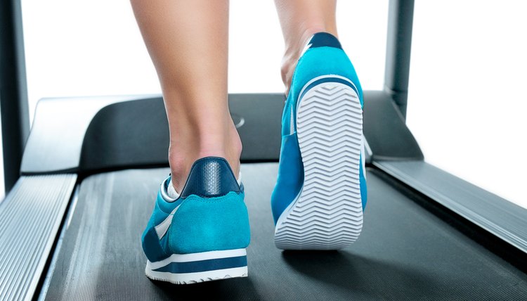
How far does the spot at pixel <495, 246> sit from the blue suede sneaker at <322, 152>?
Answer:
0.289 meters
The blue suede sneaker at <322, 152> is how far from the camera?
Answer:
0.890 meters
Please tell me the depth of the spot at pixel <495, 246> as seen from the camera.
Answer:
1.028 meters
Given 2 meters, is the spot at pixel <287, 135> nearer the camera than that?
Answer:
Yes
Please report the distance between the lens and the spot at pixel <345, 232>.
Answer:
0.915 meters
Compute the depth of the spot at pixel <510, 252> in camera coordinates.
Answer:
1.006 meters
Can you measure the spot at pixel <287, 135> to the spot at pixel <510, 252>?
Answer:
0.318 meters
